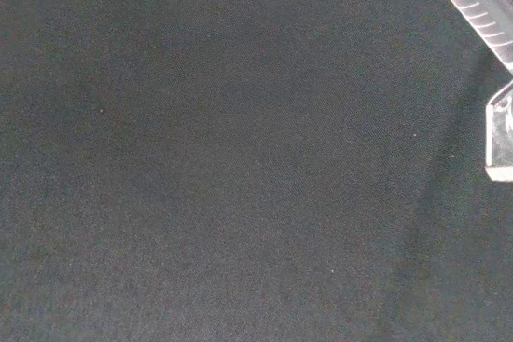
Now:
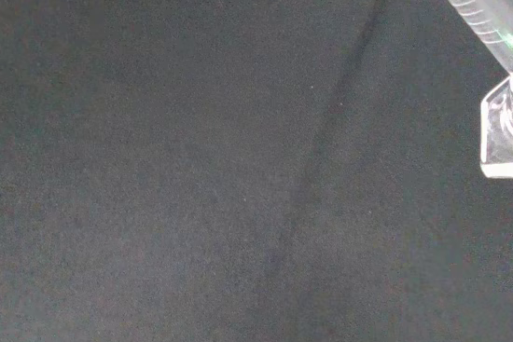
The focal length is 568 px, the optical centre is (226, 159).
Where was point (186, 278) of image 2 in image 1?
out of view
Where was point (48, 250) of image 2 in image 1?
[100, 323]
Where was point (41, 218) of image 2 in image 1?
[94, 284]
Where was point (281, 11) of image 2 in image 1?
[373, 49]
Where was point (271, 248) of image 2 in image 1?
[369, 335]
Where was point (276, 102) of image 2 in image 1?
[370, 153]
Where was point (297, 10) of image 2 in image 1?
[392, 47]
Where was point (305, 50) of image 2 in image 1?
[404, 92]
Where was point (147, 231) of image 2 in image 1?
[215, 306]
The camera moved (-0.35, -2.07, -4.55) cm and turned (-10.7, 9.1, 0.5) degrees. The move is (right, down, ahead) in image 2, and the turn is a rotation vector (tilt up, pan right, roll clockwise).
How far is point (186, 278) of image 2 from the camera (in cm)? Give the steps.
In image 1: out of view, so can't triangulate
Estimated depth ≈ 30.9 cm
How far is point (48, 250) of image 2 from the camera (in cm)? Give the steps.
In image 1: (100, 323)
Lens distortion: small
With the camera's turn undone = (100, 323) rotated by (10.7, -9.1, -0.5) degrees = (8, 219)
Shift in x = 8 - 48 = -40 px
Pixels from centre = 8 - 226 = -218 px
Depth = (focal length · move right - pixels from centre · move ahead) / shift = (568 · (-0.35) - (-218) · (-4.55)) / (-40) = (-198.8 - 991.9) / (-40) = -1190.7 / (-40) = 29.8 cm
